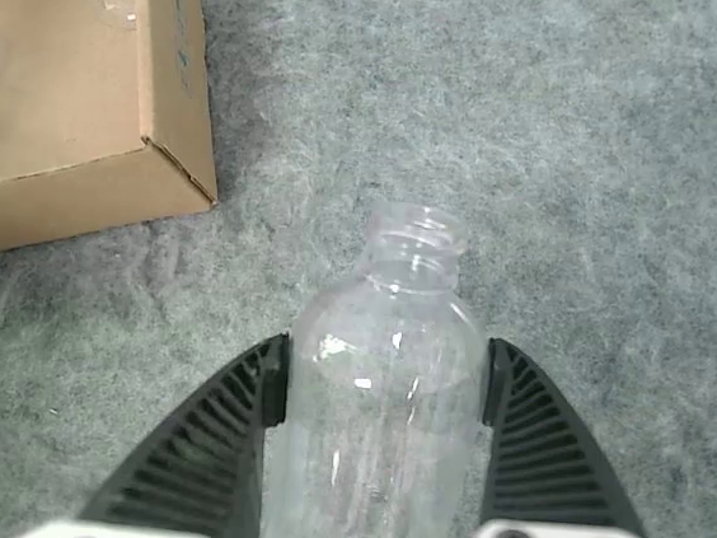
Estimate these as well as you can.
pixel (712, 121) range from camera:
23.1 centimeters
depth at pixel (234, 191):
24.5 centimeters
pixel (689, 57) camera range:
24.2 centimeters
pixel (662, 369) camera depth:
20.1 centimeters
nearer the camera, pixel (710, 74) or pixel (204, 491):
Pixel (204, 491)
